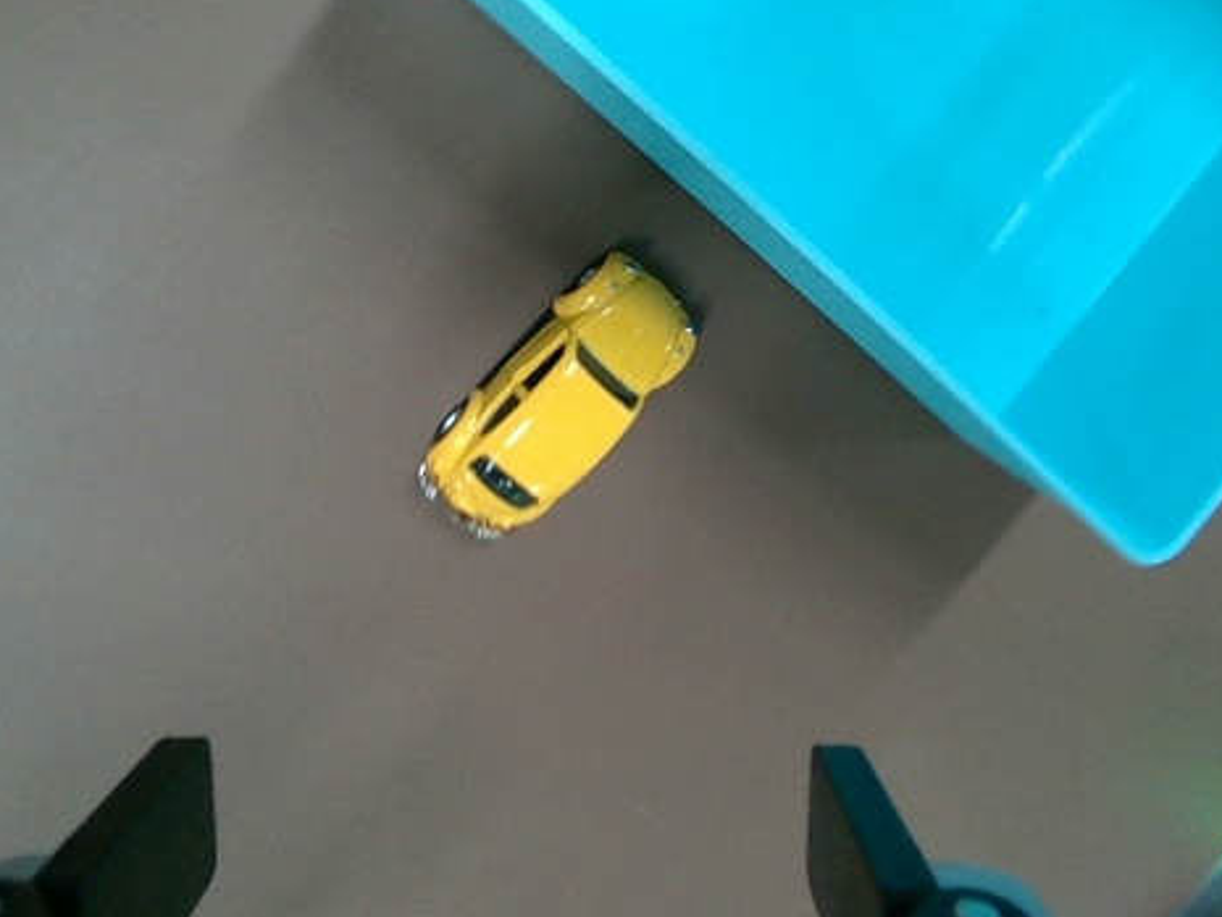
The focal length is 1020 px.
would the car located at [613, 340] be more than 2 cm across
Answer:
Yes.
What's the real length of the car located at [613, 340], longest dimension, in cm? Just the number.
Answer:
11.0
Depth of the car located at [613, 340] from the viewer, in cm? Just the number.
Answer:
34.8
